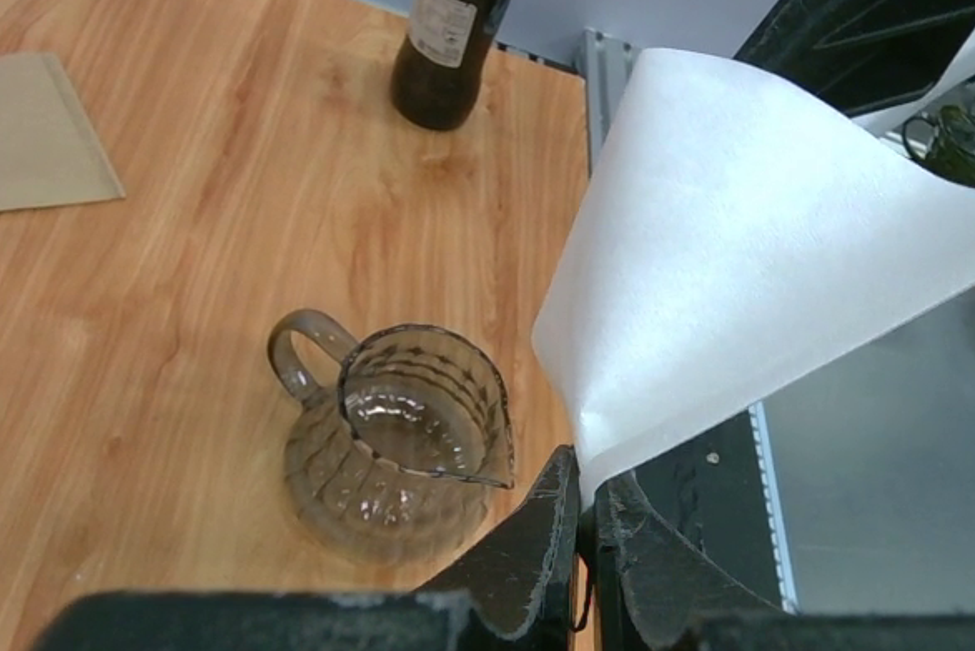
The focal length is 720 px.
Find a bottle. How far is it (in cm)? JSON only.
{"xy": [430, 75], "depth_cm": 50.2}
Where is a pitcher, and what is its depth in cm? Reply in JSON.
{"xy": [395, 475], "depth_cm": 30.4}
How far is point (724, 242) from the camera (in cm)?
13.0
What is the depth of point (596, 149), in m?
0.604
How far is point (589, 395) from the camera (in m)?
0.129
